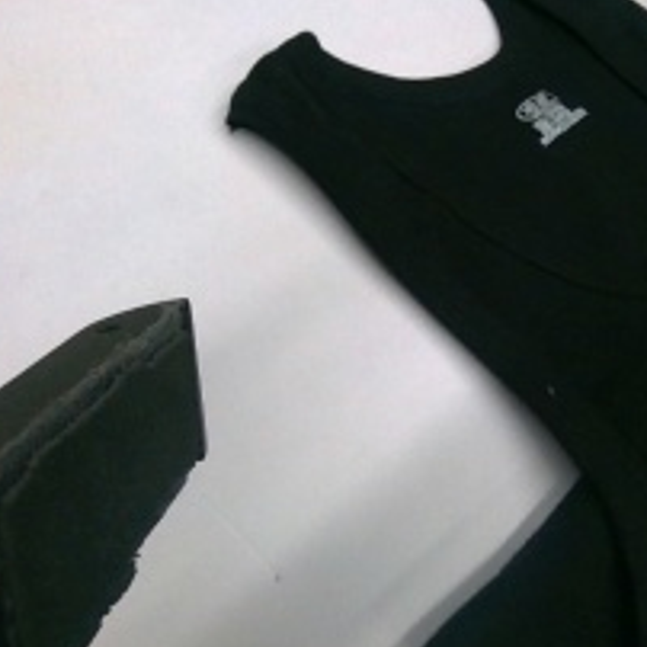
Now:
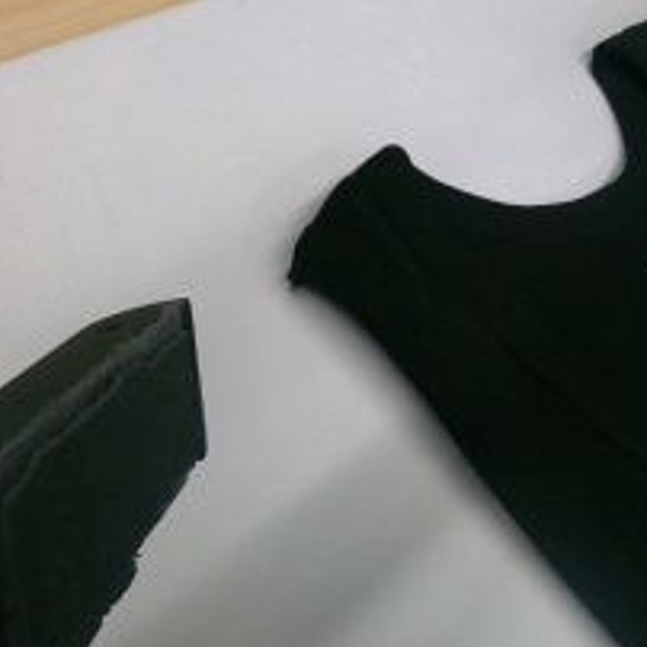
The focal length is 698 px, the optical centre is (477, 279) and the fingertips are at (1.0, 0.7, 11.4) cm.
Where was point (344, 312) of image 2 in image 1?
[274, 147]
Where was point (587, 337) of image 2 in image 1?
[459, 165]
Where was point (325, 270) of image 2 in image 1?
[257, 117]
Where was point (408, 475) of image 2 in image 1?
[329, 268]
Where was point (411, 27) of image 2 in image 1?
out of view
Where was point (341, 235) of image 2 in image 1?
[268, 96]
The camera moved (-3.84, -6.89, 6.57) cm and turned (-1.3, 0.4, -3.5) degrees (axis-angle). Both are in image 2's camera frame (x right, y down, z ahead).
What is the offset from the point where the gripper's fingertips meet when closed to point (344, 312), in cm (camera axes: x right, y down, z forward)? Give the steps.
In image 1: (274, 147)
Lens distortion: small
Corrected for the turn = (274, 147) rotated by (1.3, -0.4, 3.5) degrees = (277, 118)
Shift in y = 118 - 312 = -194 px
Pixels from centre = 118 - 279 = -161 px
Depth = (focal length × move down - pixels from centre × move ahead) / shift = (698 × (-6.89) - (-161) × 6.57) / (-194) = (-4809.22 - (-1057.77)) / (-194) = -3751.45 / (-194) = 19.3 cm
Right of the camera = (x - centre x) × depth / focal length = (344 - 477) × 19.3 / 698 = -3.7 cm
Down from the camera = (y - centre y) × depth / focal length = (312 - 279) × 19.3 / 698 = 0.9 cm
From the fingertips = (right, down, depth) - fingertips = (-3.7, 0.9, 19.3) - (1.0, 0.7, 11.4) = (-4.7, 0.2, 7.9) cm
Between the fingers? no
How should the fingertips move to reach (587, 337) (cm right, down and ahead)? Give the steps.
In image 1: (459, 165)
Lens distortion: small
Corrected for the turn = (459, 165) rotated by (1.3, -0.4, 3.5) degrees = (462, 148)
Shift in y = 148 - 337 = -189 px
Pixels from centre = 148 - 279 = -131 px
Depth = (focal length × move down - pixels from centre × move ahead) / shift = (698 × (-6.89) - (-131) × 6.57) / (-189) = (-4809.22 - (-860.67)) / (-189) = -3948.55 / (-189) = 20.9 cm
Right of the camera = (x - centre x) × depth / focal length = (587 - 477) × 20.9 / 698 = 3.3 cm
Down from the camera = (y - centre y) × depth / focal length = (337 - 279) × 20.9 / 698 = 1.7 cm
From the fingertips = (right, down, depth) - fingertips = (3.3, 1.7, 20.9) - (1.0, 0.7, 11.4) = (2.3, 1.0, 9.5) cm
Between the fingers? no
